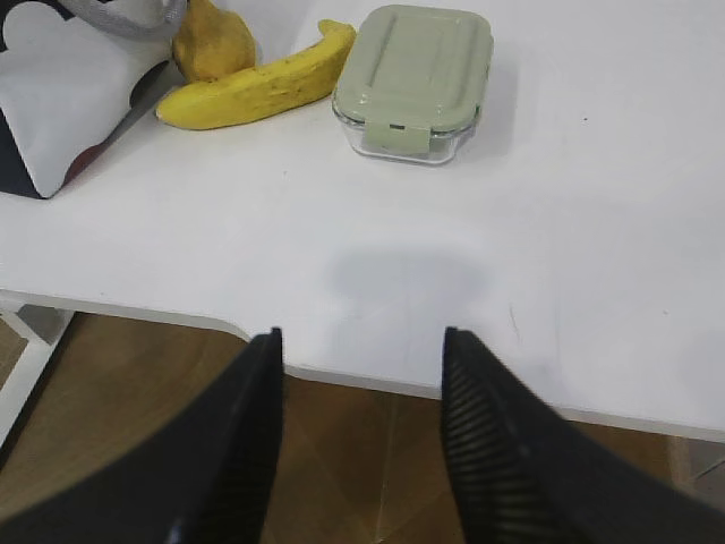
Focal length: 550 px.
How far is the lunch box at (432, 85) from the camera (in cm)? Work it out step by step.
Real size ≈ 10.0 cm
Endpoints: (342, 70), (484, 95)
Size in the image = √((484 − 342)² + (95 − 70)²) = 144 px
Distance = focal length × real size ÷ size in the image = 550 × 10.0 ÷ 144 = 38.2 cm
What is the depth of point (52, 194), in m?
0.406
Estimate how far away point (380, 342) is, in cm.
33.4
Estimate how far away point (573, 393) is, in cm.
31.4
